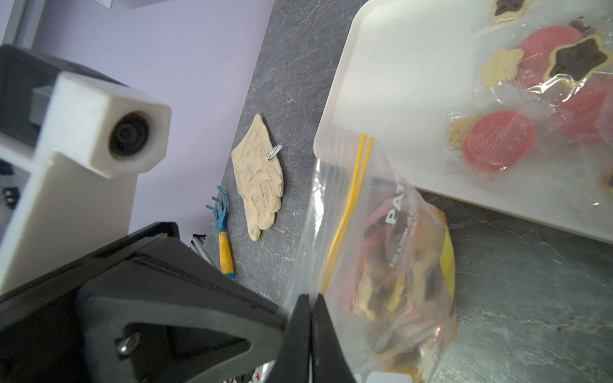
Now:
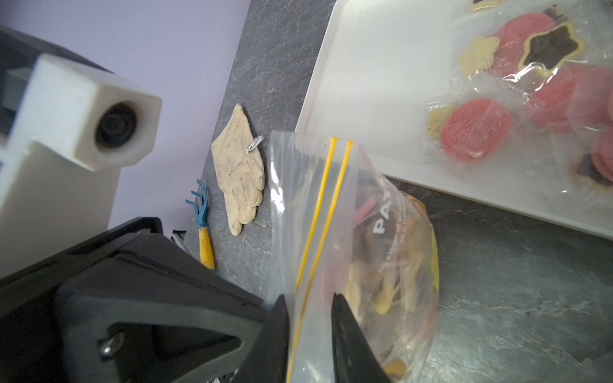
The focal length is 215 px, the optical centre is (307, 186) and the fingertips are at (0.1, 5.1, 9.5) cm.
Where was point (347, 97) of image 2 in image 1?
[366, 107]
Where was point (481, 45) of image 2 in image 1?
[504, 57]
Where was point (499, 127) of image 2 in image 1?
[524, 138]
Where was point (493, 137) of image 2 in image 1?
[518, 148]
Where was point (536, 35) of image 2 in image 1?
[562, 47]
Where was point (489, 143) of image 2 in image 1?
[514, 154]
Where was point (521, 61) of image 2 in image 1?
[546, 73]
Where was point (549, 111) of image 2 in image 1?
[577, 123]
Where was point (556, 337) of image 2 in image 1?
[591, 354]
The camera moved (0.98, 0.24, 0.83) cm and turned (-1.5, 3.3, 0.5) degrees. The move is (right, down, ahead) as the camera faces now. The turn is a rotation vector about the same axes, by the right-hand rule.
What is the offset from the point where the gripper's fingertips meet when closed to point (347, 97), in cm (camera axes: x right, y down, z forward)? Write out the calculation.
In image 1: (366, 107)
Lens distortion: small
Without the rotation = (366, 107) rotated by (1.5, -3.3, -0.5) degrees = (353, 101)
Disparity in x = 353 − 347 = 6 px, too small to triangulate
Depth ≈ 28.8 cm
Right of the camera ≈ 5.4 cm
Down from the camera ≈ -11.1 cm
Offset = (right, down, depth) − fingertips = (5.4, -11.1, 28.8) − (0.1, 5.1, 9.5) = (5.3, -16.2, 19.3) cm
Between the fingers? no
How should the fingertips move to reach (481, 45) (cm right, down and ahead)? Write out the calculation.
In image 1: (504, 57)
Lens distortion: small
Without the rotation = (504, 57) rotated by (1.5, -3.3, -0.5) degrees = (484, 54)
Disparity in y = 54 − 45 = 9 px, too small to triangulate
Depth ≈ 19.6 cm
Right of the camera ≈ 16.0 cm
Down from the camera ≈ -12.0 cm
Offset = (right, down, depth) − fingertips = (16.0, -12.0, 19.6) − (0.1, 5.1, 9.5) = (15.9, -17.1, 10.1) cm
Between the fingers? no
